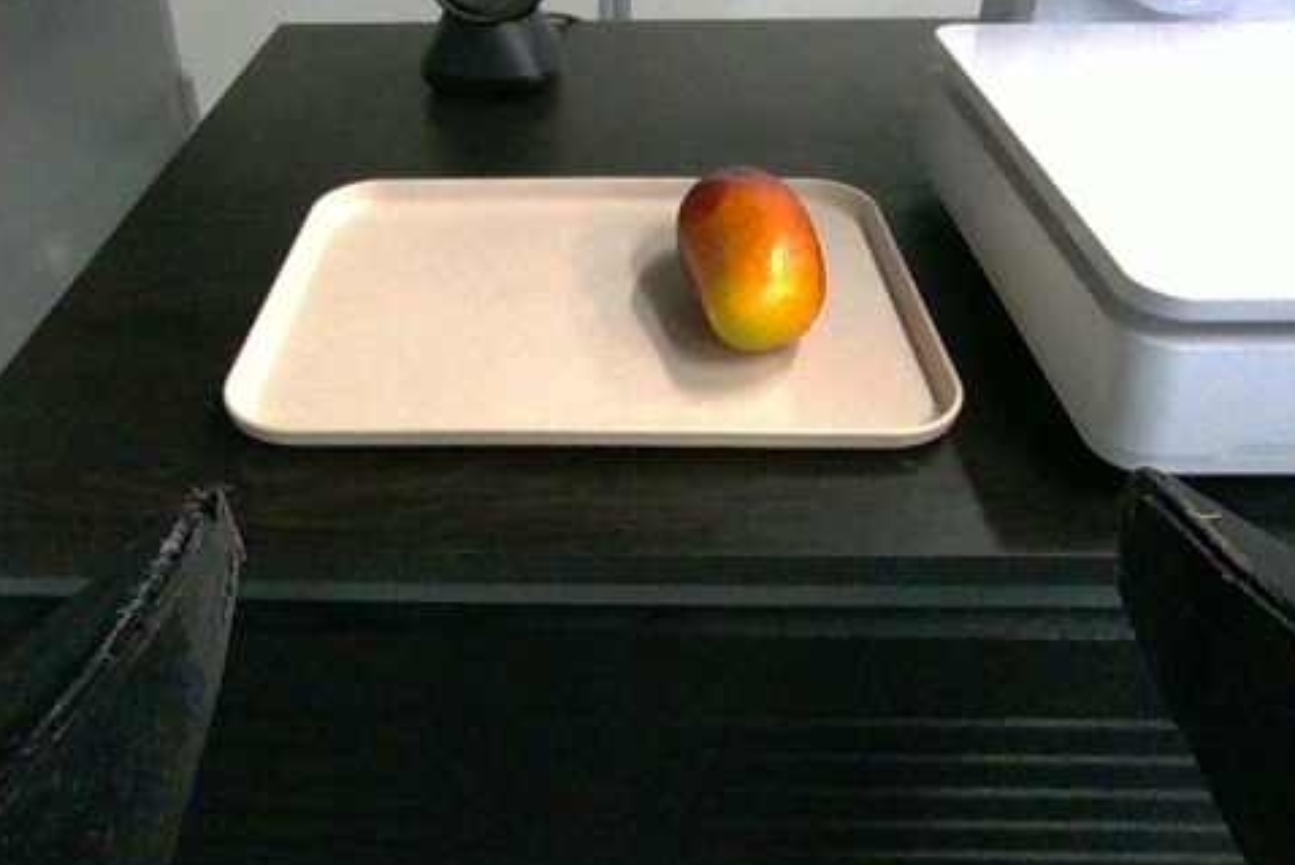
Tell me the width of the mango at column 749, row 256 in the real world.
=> 6.0 cm
